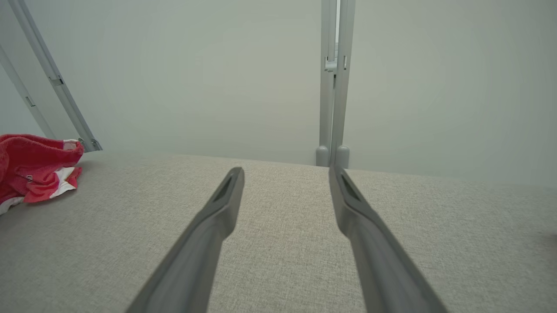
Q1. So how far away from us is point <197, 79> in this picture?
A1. 637 mm

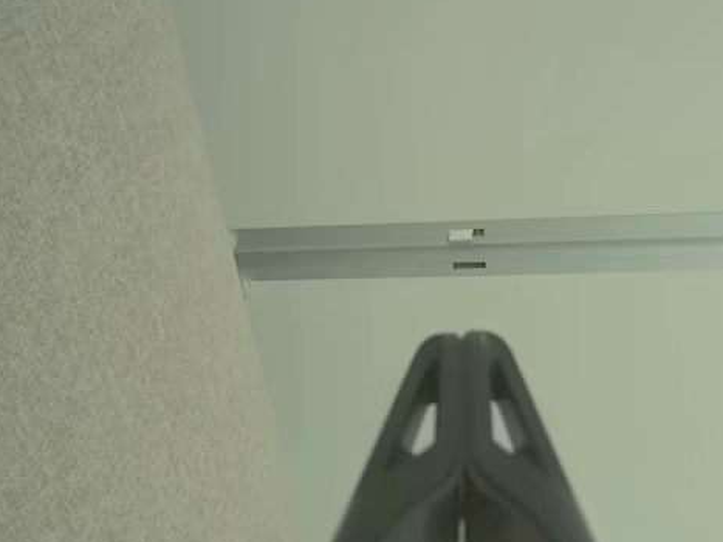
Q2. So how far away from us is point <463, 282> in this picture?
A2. 770 mm

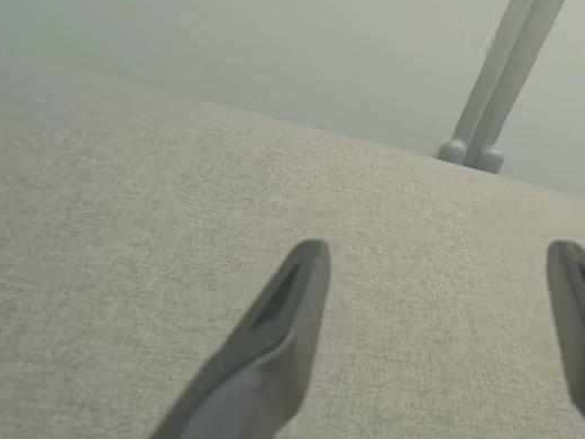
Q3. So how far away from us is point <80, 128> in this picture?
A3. 341 mm

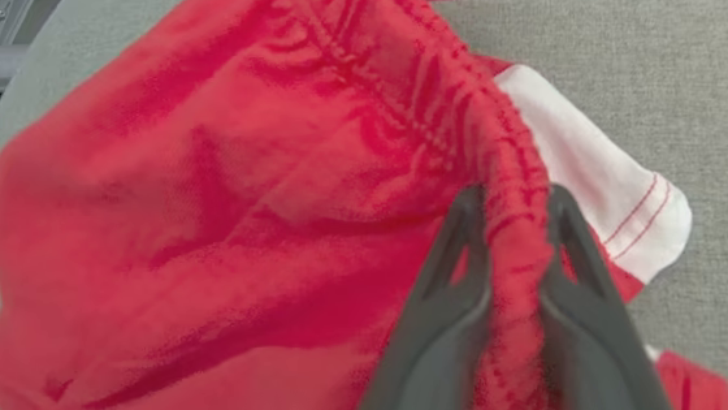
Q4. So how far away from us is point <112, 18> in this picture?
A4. 276 mm

